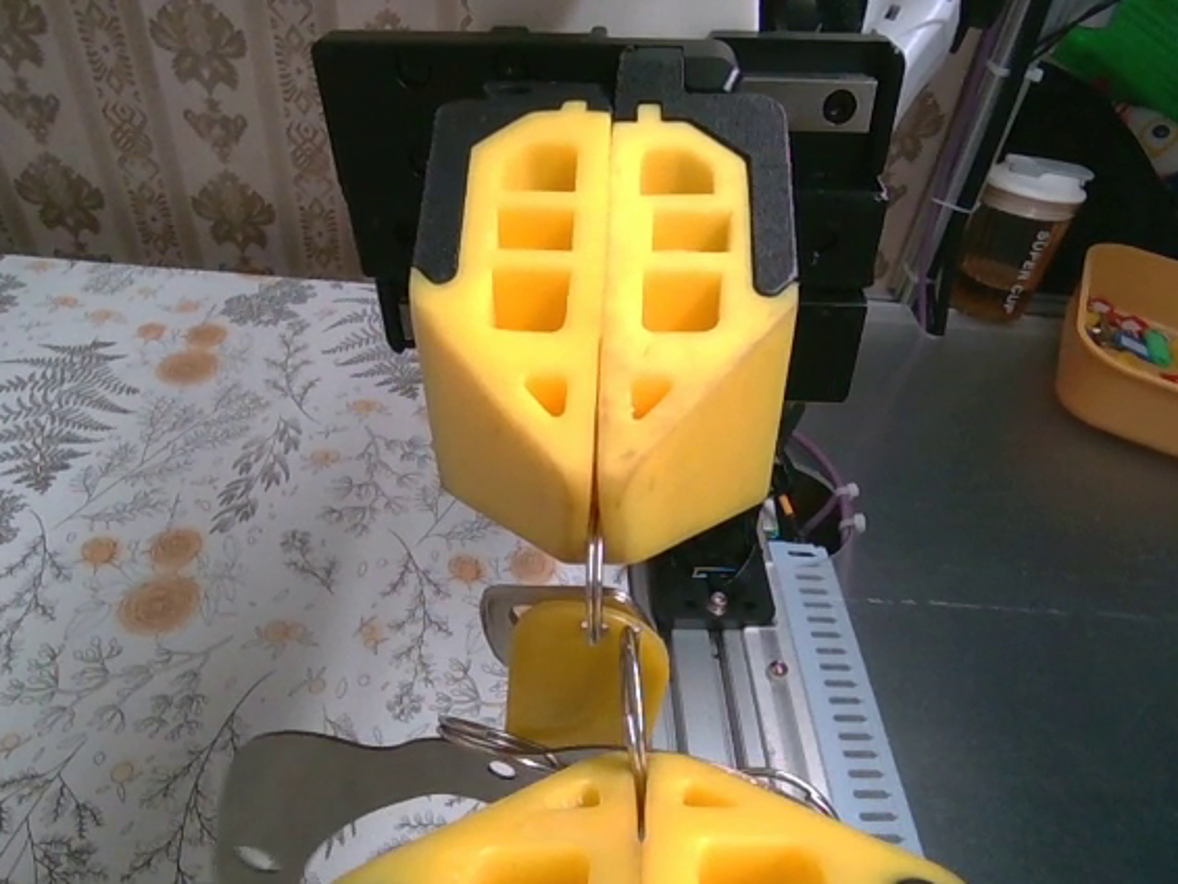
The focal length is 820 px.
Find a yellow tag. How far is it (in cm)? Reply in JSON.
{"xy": [563, 689], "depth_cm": 11.1}
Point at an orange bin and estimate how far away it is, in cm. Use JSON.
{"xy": [1170, 418], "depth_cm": 62.0}
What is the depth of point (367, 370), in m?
0.602
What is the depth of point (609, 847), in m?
0.070
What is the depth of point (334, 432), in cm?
54.7
